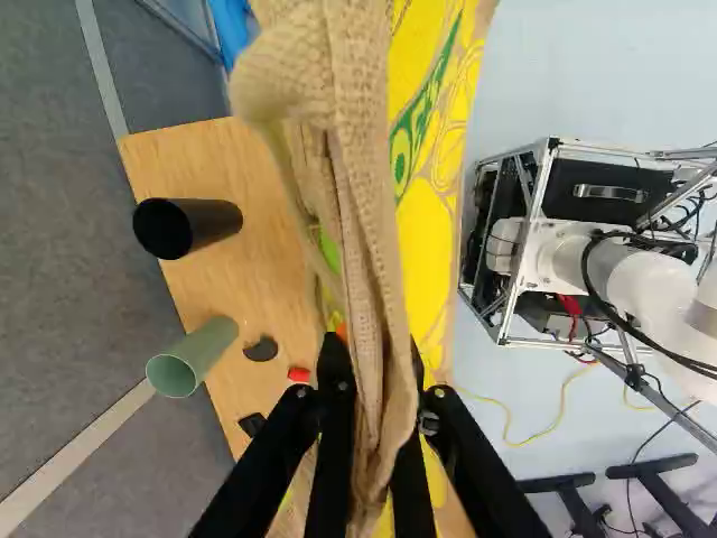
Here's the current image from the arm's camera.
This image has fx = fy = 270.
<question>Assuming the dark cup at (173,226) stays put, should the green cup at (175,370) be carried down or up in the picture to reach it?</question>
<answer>Up.</answer>
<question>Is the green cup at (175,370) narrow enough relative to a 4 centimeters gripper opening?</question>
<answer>No.</answer>
